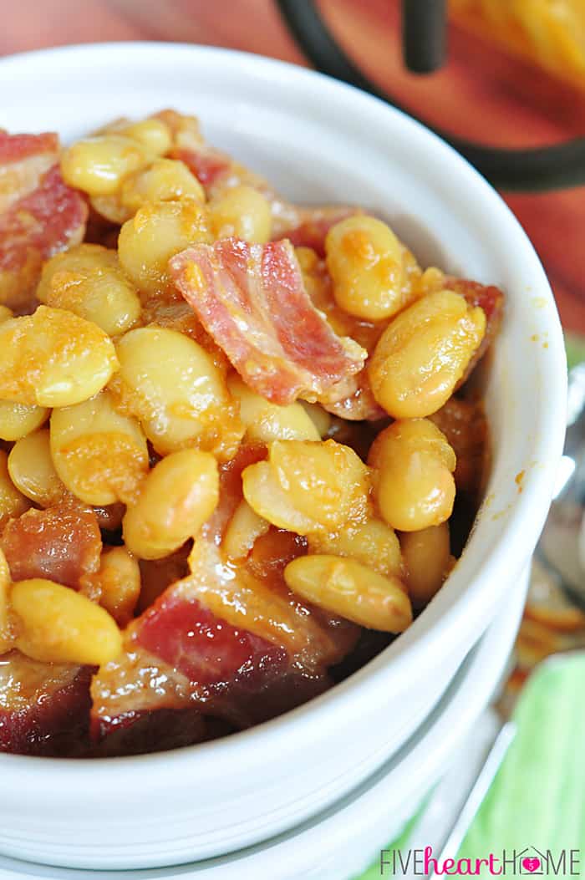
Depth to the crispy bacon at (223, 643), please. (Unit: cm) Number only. 16
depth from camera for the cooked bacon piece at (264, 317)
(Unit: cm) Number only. 17
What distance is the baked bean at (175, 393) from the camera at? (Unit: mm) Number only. 161
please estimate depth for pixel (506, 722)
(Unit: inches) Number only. 8
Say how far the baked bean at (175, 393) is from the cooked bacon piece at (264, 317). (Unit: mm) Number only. 17
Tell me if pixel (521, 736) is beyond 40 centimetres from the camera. no
